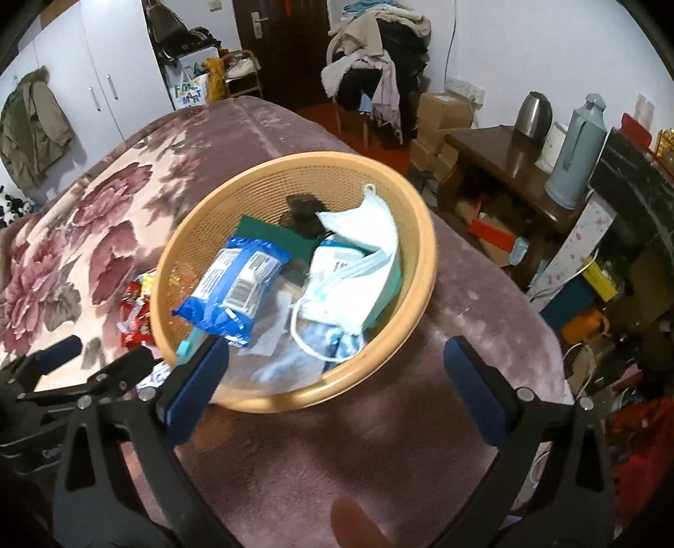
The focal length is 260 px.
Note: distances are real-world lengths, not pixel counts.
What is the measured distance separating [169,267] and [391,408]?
0.268 meters

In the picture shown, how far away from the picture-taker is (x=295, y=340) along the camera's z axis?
21.0 cm

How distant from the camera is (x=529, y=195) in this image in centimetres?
56.9

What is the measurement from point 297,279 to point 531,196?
0.711 metres

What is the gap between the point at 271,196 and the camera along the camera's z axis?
318mm

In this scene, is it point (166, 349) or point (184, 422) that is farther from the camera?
point (166, 349)

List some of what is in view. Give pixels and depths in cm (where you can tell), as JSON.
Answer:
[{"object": "blue wipes pack", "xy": [234, 287], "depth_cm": 20.9}, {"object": "thermos", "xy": [575, 156]}, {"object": "face mask", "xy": [367, 261], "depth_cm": 21.1}, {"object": "kettle", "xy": [534, 114]}, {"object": "orange mesh basket", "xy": [421, 236]}, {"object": "clothes-laden chair", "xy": [375, 72], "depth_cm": 110.0}]

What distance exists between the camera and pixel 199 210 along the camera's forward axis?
0.926ft

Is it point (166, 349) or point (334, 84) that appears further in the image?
point (334, 84)

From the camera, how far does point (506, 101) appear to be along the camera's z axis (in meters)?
0.839

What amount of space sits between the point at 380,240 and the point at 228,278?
0.135 meters

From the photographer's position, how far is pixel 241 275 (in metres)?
0.219

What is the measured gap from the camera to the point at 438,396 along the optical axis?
205mm

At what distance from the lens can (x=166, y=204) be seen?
47.3cm

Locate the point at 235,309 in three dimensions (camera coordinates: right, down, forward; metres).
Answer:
(-0.079, 0.033, 0.197)

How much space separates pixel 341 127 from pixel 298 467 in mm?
1962

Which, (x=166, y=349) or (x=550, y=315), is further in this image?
(x=550, y=315)

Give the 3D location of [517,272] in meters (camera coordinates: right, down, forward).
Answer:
(0.679, 0.014, 0.786)
